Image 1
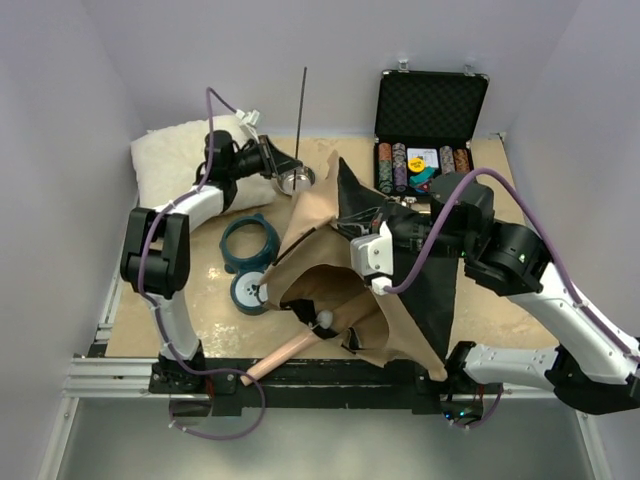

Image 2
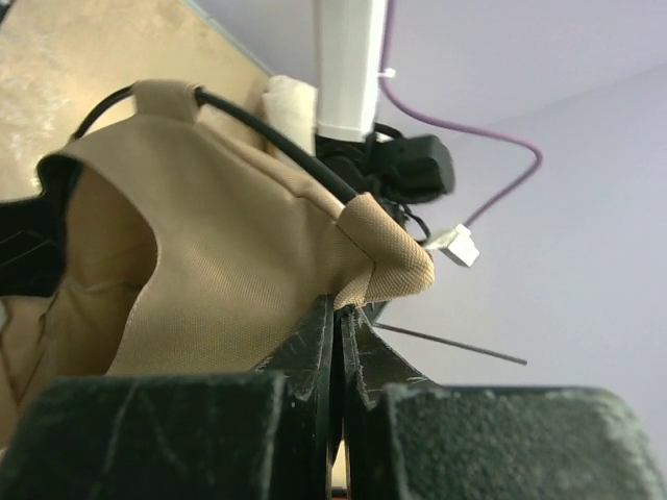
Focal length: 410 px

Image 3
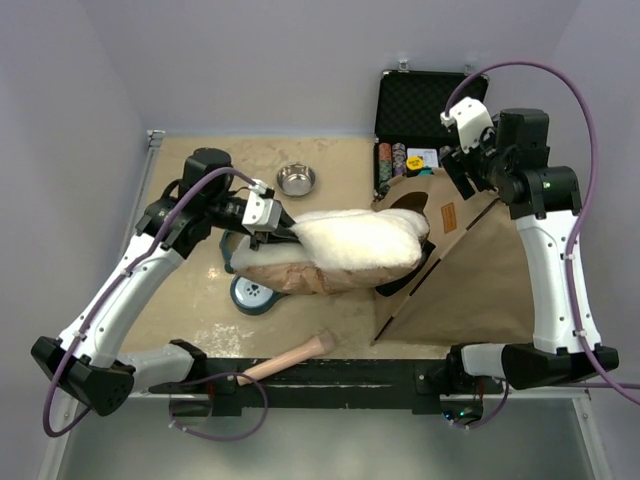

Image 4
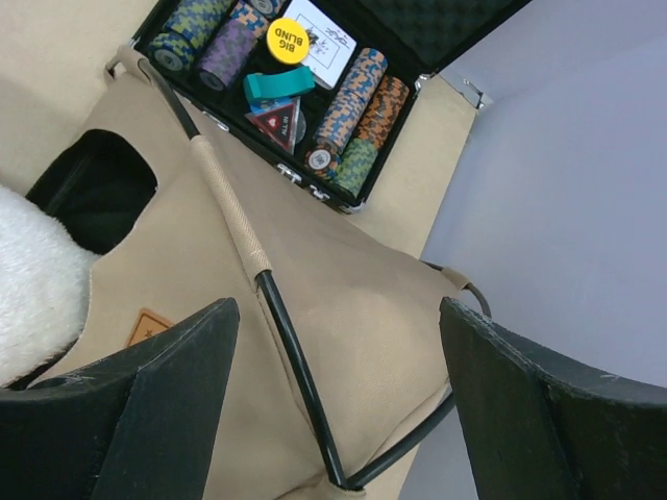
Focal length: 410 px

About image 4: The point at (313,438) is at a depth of 6 inches.
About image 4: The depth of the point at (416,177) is 23 inches.
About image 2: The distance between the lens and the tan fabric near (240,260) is 6 inches.
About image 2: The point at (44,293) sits 13 inches from the camera.
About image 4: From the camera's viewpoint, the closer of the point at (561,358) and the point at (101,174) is the point at (561,358).
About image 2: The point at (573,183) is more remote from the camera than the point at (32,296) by 17 inches.
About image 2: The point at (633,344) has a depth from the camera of 24 inches.
